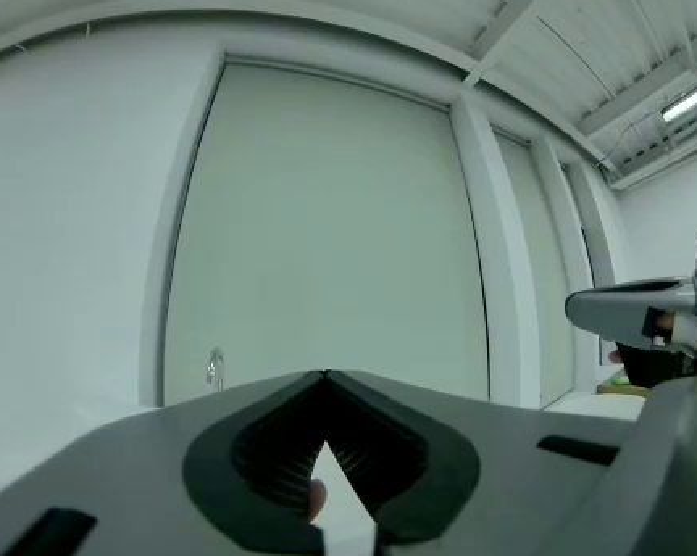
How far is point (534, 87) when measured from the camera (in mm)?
1430

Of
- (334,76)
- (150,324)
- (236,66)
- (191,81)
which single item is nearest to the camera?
(150,324)

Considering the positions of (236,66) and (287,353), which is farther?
(236,66)

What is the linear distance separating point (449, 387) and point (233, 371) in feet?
3.15

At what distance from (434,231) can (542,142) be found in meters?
1.73

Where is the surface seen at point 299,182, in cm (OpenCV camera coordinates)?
(-21.7, -42.4, 101.4)

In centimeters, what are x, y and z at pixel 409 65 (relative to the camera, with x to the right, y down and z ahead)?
(41.5, -133.9, 119.6)

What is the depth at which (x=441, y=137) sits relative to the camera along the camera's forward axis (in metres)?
1.41

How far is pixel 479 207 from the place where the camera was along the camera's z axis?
1345mm

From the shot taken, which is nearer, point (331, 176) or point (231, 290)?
point (231, 290)

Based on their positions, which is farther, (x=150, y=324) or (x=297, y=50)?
(x=297, y=50)

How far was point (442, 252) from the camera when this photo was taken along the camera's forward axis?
1220mm

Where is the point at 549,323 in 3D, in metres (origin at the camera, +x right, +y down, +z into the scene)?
(1.374, 0.338, 1.433)

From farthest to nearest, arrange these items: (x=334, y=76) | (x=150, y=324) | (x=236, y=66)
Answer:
1. (x=334, y=76)
2. (x=236, y=66)
3. (x=150, y=324)

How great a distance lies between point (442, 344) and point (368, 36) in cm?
190.6

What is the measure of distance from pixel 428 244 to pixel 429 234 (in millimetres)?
57

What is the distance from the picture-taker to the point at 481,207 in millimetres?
1336

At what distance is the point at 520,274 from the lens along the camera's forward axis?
119.0cm

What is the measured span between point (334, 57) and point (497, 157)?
47.18 inches

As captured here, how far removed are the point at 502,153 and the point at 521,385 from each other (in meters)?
1.66

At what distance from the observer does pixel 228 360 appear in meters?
0.81

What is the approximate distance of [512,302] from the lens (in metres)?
1.17

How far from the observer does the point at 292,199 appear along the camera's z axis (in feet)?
3.26
